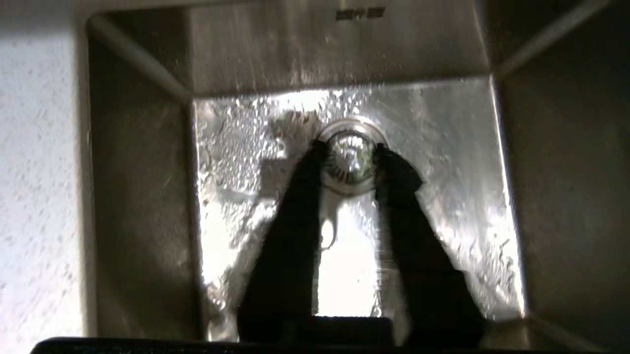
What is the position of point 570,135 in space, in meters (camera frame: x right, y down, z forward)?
(0.294, -0.057, 0.372)

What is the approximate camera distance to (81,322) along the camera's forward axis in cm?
24.4

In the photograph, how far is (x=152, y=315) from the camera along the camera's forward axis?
1.111ft

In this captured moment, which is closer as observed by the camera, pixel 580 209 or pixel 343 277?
pixel 580 209

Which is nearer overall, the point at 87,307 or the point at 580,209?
the point at 87,307

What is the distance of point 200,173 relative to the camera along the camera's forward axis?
464mm

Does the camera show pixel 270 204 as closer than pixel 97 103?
No

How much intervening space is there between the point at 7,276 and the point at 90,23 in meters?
0.217

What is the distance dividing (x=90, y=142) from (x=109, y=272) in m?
0.113

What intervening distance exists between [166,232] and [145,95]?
0.159 m

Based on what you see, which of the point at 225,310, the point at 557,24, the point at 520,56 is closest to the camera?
the point at 557,24

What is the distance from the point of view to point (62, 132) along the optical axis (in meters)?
0.260

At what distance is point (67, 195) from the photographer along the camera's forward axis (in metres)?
0.255

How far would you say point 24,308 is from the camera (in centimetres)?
24.2

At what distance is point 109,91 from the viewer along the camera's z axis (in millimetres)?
293

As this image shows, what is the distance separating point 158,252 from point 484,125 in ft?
1.595

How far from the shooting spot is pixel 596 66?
13.16 inches

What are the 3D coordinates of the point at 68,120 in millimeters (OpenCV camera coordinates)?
(-208, -53, 262)

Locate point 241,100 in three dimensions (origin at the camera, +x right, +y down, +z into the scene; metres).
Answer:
(-0.112, -0.123, 0.471)

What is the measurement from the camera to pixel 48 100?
26.2 centimetres

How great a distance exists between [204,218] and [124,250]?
162mm

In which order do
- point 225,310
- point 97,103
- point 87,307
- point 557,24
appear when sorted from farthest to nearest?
point 225,310 → point 557,24 → point 97,103 → point 87,307

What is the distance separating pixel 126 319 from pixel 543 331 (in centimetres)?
50.4
